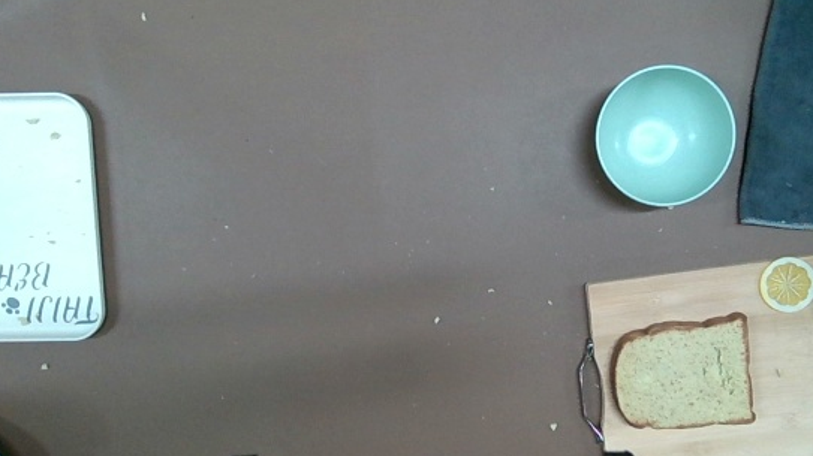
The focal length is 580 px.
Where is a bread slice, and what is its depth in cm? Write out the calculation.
Position in the image: (683, 377)
Edge pixels: (614, 378), (748, 367)
Apparent size = sqrt((748 - 614)^2 + (378 - 367)^2) = 134 px
True size: about 14.2 cm
Distance from the camera = focal length * true size / apparent size = 580 * 14.2 / 134 = 61.5 cm
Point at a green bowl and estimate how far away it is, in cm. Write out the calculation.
Position in the image: (667, 121)
Edge pixels: (665, 66), (665, 205)
Apparent size = 205 - 66 = 139 px
True size: about 13.4 cm
Distance from the camera = focal length * true size / apparent size = 580 * 13.4 / 139 = 55.9 cm
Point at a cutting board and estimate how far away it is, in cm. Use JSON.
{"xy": [773, 447], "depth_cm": 61.8}
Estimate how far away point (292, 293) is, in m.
0.62
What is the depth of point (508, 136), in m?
0.61
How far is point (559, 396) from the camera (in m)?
0.63
